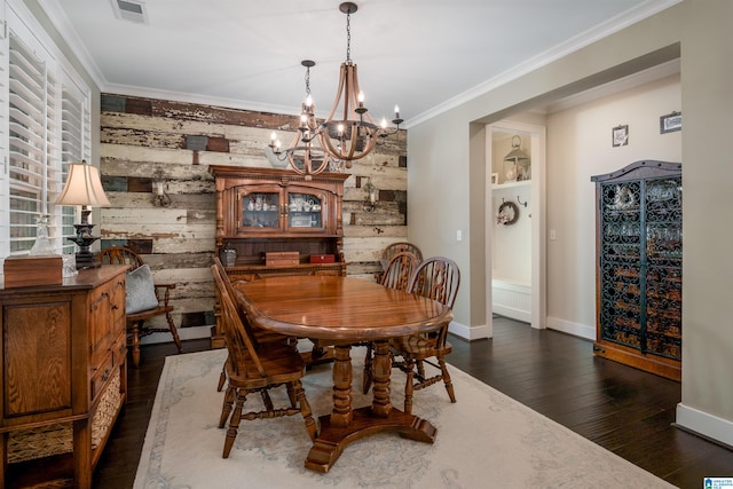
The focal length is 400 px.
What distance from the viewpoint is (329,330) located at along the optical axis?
1.75 metres

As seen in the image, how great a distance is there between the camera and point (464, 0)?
2.53 meters

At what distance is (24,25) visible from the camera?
226cm

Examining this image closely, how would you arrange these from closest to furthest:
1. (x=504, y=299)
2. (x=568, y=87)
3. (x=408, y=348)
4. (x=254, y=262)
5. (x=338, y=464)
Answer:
(x=338, y=464)
(x=408, y=348)
(x=568, y=87)
(x=254, y=262)
(x=504, y=299)

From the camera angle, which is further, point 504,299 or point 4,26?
point 504,299

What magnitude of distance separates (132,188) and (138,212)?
248mm

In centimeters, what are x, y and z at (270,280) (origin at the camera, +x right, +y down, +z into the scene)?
(-81, 30, 342)

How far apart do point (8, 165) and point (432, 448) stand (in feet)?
8.59

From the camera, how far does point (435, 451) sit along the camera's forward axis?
2092 mm

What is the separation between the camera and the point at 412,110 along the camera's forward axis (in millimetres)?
4805

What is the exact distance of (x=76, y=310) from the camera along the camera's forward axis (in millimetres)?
1729

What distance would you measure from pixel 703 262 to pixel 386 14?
7.98 feet

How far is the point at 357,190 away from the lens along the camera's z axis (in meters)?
5.14

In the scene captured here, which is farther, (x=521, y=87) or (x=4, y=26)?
(x=521, y=87)

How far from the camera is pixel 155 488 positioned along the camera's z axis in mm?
1809

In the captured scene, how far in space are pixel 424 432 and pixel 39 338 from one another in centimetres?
185

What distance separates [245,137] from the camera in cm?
457

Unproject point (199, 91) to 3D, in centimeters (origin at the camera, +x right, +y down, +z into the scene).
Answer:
(-171, -158, 414)

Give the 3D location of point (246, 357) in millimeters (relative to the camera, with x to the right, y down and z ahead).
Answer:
(-654, 620, 2207)

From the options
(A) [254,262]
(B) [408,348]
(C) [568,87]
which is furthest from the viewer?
(A) [254,262]

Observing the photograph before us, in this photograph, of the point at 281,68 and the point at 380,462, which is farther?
the point at 281,68

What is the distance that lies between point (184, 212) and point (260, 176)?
0.90m

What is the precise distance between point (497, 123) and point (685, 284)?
2.60 metres
